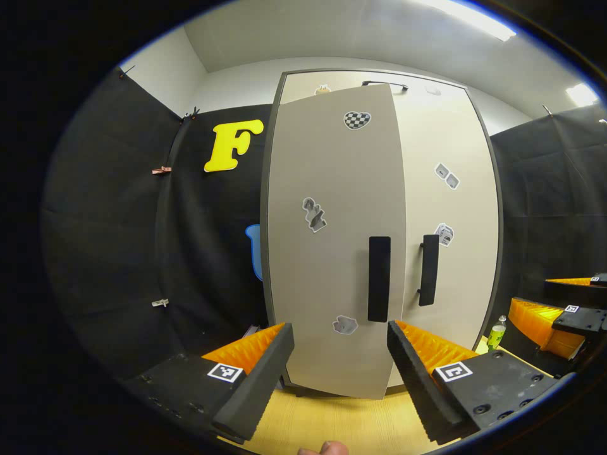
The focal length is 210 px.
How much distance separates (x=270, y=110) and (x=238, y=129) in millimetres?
200

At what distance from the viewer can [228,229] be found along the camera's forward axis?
89.7 cm

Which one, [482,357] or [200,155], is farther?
[200,155]

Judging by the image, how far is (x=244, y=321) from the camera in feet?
2.88

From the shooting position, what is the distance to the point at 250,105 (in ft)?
2.95

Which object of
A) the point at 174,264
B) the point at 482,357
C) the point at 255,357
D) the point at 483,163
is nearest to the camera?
the point at 482,357

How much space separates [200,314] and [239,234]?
1.651 feet

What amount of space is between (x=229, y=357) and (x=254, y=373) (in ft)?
0.08

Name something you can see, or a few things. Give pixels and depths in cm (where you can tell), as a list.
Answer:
- green bottle (494, 333): 36.2 cm
- tall beige shoe cabinet (442, 95)

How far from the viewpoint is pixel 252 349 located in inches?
4.05

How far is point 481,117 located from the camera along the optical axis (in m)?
0.25

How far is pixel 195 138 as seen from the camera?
0.87 meters

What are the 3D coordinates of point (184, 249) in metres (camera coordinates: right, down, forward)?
(-0.571, 0.115, 0.839)

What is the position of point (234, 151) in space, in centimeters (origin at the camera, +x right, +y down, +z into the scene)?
(-36.2, -42.6, 91.0)

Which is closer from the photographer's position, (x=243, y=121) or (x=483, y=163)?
(x=483, y=163)

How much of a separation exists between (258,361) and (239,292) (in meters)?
0.89

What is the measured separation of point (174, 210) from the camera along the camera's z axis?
0.83 meters

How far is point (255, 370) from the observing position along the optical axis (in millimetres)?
78
